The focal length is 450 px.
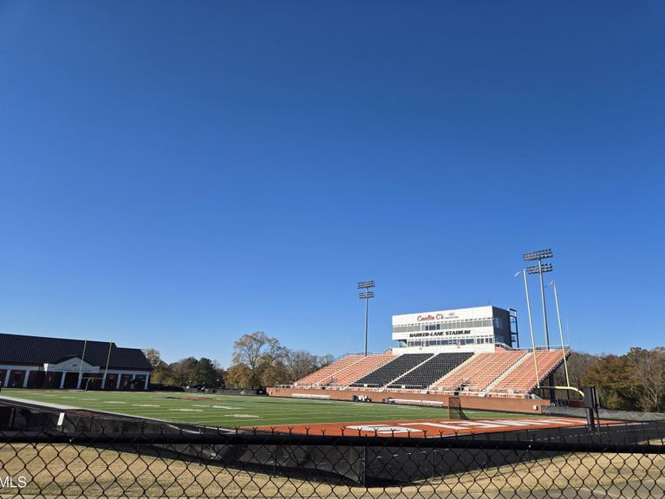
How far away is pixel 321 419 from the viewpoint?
84.7ft

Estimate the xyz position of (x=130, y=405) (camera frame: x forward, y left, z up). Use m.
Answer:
(30.81, 13.77, -10.71)

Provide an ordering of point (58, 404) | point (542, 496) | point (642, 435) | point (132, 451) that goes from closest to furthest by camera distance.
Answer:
point (542, 496) < point (132, 451) < point (642, 435) < point (58, 404)

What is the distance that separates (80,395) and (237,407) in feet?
67.3

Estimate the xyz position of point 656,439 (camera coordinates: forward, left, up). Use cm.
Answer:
(1959, -1410, -830)

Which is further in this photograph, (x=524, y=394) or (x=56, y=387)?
(x=56, y=387)

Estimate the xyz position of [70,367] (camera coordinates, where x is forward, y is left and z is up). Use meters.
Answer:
(65.98, 38.22, -17.37)

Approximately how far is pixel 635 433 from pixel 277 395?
166 ft

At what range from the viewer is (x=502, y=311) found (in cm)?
6592

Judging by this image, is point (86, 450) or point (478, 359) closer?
point (86, 450)

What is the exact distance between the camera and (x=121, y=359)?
7284 centimetres

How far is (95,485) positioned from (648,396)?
55.9m

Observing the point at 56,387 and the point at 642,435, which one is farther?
the point at 56,387

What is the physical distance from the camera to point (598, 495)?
8178 millimetres

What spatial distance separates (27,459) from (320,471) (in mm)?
7090

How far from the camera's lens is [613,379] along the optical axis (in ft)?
154

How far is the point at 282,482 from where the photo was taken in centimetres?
910

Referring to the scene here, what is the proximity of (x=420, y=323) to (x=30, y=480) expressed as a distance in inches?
2594

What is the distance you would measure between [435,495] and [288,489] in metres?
2.72

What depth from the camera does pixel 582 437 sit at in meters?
16.8

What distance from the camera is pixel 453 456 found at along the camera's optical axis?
1068cm

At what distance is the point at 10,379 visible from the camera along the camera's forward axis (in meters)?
61.2

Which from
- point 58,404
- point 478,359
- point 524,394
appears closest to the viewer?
point 58,404
